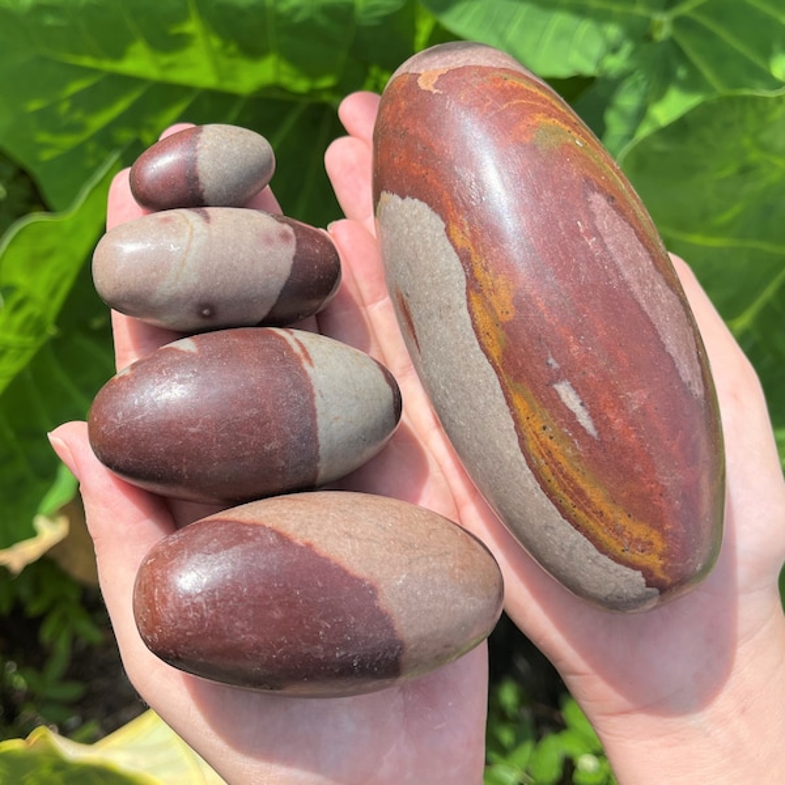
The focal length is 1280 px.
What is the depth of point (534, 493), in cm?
29.8
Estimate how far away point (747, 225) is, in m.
0.38
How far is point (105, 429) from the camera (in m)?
0.30
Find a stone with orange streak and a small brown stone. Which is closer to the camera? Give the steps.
Stone with orange streak: at (547, 329), depth ≈ 29.3 cm
Small brown stone: at (203, 168), depth ≈ 33.5 cm
Comparison: 29.3 < 33.5
Closer: stone with orange streak
